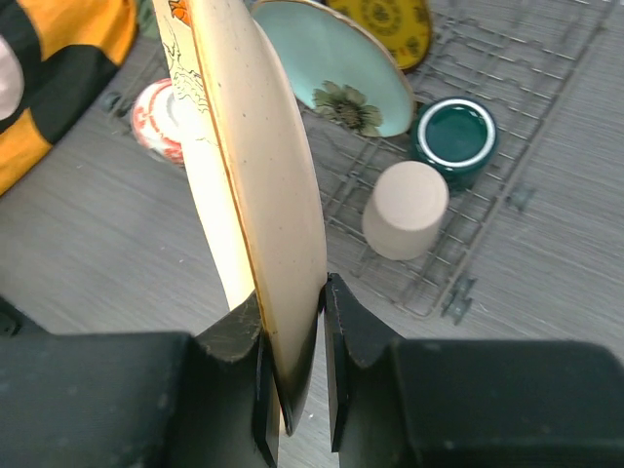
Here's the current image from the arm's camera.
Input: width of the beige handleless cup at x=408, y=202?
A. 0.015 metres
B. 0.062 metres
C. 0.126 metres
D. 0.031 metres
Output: B.
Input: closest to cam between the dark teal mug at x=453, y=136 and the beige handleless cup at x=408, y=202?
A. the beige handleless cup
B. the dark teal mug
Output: A.
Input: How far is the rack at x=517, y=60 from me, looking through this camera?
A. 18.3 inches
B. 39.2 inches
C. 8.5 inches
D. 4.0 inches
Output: A.
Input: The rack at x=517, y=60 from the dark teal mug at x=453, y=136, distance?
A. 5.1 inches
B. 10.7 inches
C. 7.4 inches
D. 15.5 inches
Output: C.
